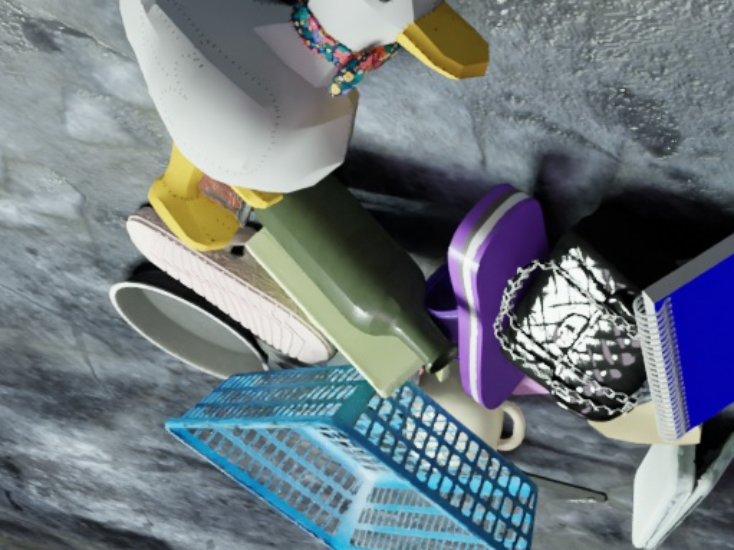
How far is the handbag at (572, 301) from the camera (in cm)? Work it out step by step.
Edges: (529, 379), (670, 262)
Actual size across the view: about 14.1 cm
Size in the image = sqrt((670 - 529)^2 + (379 - 262)^2) = 183 px
Focal length: about 1320 px
Depth = focal length * actual size / size in the image = 1320 * 14.1 / 183 = 101.7 cm
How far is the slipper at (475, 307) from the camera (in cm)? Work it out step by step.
Edges: (496, 184), (489, 408)
Actual size across the view: about 18.6 cm
Size in the image = sqrt((496 - 489)^2 + (408 - 184)^2) = 224 px
Depth = focal length * actual size / size in the image = 1320 * 18.6 / 224 = 109.6 cm
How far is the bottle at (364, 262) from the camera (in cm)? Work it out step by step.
Edges: (266, 206), (447, 362)
Actual size across the view: about 19.0 cm
Size in the image = sqrt((447 - 266)^2 + (362 - 206)^2) = 239 px
Depth = focal length * actual size / size in the image = 1320 * 19.0 / 239 = 104.9 cm
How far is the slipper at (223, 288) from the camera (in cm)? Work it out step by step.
Edges: (134, 212), (334, 353)
Actual size across the view: about 23.1 cm
Size in the image = sqrt((334 - 134)^2 + (353 - 212)^2) = 245 px
Depth = focal length * actual size / size in the image = 1320 * 23.1 / 245 = 124.5 cm
